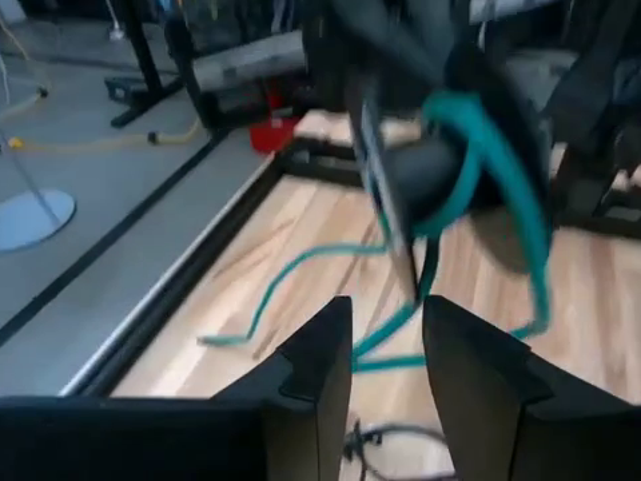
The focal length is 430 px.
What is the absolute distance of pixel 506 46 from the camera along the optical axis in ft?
0.723

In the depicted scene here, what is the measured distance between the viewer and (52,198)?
6.638 ft

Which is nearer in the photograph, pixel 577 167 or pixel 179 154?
pixel 577 167

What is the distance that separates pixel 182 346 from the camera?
15.85 inches

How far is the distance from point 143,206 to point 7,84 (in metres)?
2.085

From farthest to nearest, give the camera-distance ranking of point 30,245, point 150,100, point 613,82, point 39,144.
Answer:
point 150,100 → point 39,144 → point 30,245 → point 613,82

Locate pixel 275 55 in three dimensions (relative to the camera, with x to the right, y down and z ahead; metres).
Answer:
(-0.019, -0.081, 0.190)

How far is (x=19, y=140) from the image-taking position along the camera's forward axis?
2502 mm

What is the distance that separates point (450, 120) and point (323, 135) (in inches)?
21.20

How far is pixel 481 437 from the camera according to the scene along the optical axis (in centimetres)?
6.9

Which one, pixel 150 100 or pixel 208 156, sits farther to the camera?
pixel 150 100

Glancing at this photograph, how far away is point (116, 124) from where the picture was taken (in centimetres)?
253.9

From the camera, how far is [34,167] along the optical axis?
2279 mm

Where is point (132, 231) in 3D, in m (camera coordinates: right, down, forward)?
(-0.775, -0.035, 1.821)

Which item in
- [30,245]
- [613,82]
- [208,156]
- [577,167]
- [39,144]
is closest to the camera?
[613,82]

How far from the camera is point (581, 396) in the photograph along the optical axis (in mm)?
57

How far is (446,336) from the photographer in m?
0.084

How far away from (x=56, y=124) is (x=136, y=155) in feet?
2.478

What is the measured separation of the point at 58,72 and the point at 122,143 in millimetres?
1424

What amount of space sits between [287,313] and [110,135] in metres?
2.434

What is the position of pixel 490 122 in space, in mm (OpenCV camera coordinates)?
(48, -33, 119)

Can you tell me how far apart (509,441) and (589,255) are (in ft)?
1.508
